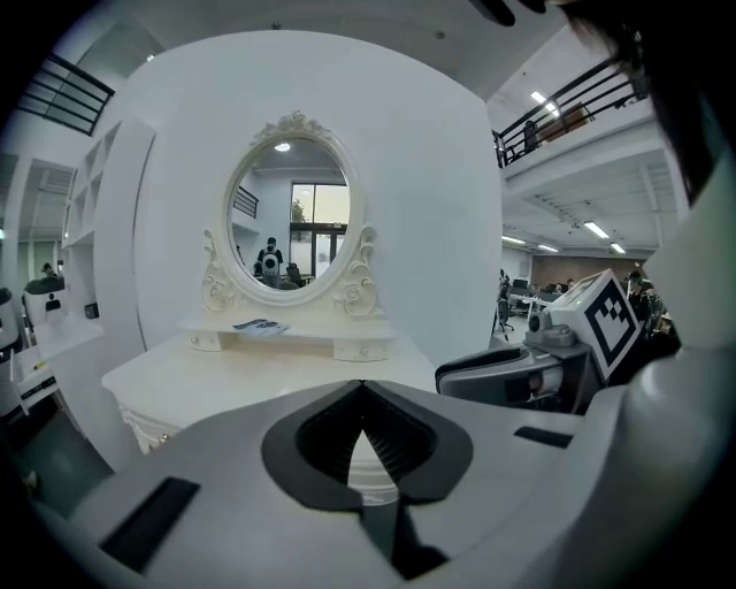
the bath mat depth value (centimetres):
Not in frame.
